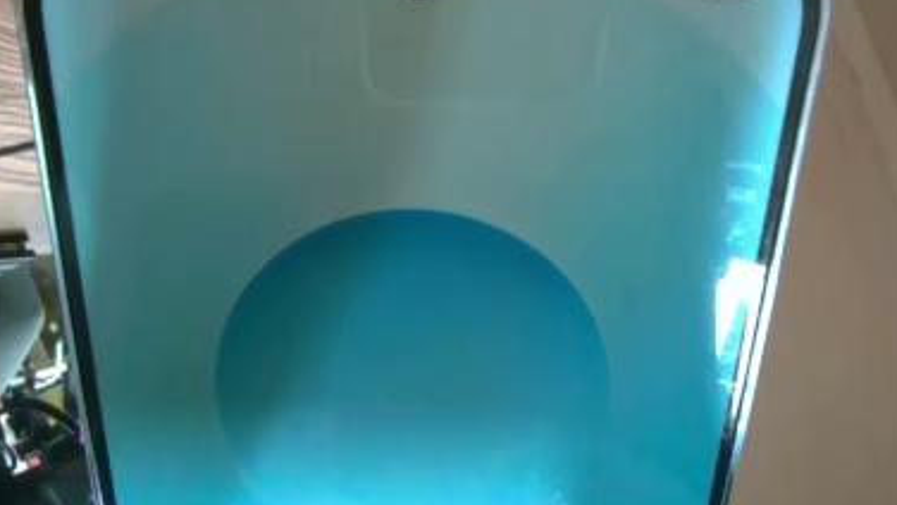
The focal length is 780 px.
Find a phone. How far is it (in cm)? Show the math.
Location: (423, 122)
Opposite edges: (65, 310), (766, 310)
Span in pixels = 766 - 65 = 701 px
Real span ≈ 7.0 cm
Distance from the camera = focal length · real span / span in pixels = 780 · 7.0 / 701 = 7.8 cm
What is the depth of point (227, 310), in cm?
7.8
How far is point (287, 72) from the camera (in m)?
0.07
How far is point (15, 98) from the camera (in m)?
0.34
